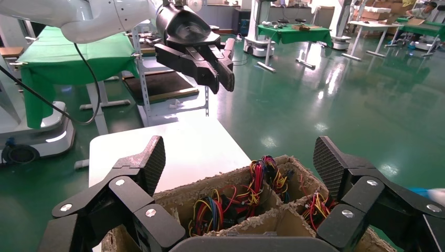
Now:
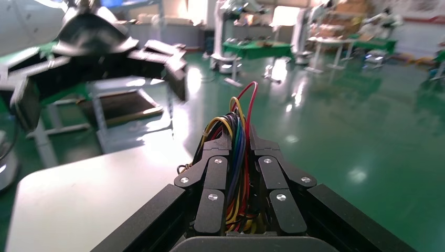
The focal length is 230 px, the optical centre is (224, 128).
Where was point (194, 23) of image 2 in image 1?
[230, 3]
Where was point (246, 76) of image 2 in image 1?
[279, 60]
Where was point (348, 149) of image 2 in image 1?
[381, 140]
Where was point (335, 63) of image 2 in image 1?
[377, 49]
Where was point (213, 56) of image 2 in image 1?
[247, 38]
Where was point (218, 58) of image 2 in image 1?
[252, 41]
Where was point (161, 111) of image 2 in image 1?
[197, 91]
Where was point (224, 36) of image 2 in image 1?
[259, 18]
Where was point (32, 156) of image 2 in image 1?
[84, 125]
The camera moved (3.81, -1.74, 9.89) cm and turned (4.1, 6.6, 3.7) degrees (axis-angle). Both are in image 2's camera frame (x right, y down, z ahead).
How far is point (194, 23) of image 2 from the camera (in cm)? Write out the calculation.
Match in image 1: (230, 3)
Lens distortion: small
Corrected for the turn = (230, 3) rotated by (-4.1, -6.6, -3.7) degrees = (196, 24)
Parallax in x = 196 - 194 = 2 px, too small to triangulate
Depth ~ 493.5 cm
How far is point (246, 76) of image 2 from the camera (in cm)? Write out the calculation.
Match in image 1: (279, 60)
Lens distortion: small
Corrected for the turn = (279, 60) rotated by (-4.1, -6.6, -3.7) degrees = (247, 76)
Parallax in x = 247 - 246 = 1 px, too small to triangulate
Depth ~ 429.4 cm
